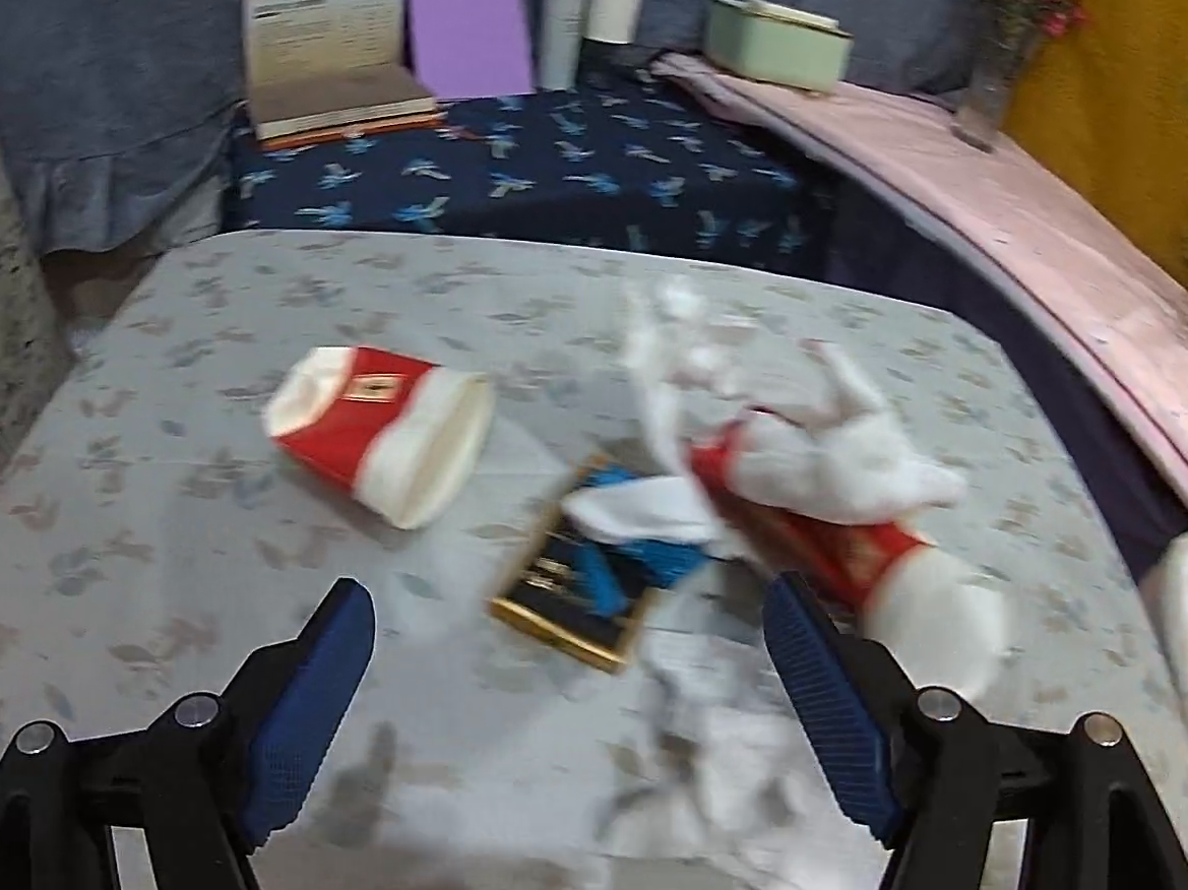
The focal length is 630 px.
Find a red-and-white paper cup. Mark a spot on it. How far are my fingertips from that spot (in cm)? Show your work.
Where the fingertips would meet: at (563, 575), depth ≈ 13.1 cm
Red-and-white paper cup: at (380, 434), depth ≈ 24.1 cm
Forward = object depth − fingertip depth = 24.1 − 13.1 = 11.0 cm
Right of the fingertips ≈ -7.3 cm
Down from the fingertips ≈ -2.6 cm
Distance = √(forward² + right² + down²) = √(11.0² + (-7.3)² + (-2.6)²) = 13.5 cm
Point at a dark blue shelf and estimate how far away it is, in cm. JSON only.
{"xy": [522, 180], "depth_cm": 57.9}
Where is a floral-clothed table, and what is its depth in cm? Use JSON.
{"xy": [157, 546], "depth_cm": 22.7}
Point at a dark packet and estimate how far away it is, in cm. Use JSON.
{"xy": [578, 596], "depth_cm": 22.9}
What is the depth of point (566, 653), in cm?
22.3
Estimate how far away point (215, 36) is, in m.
0.568
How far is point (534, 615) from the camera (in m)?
0.221
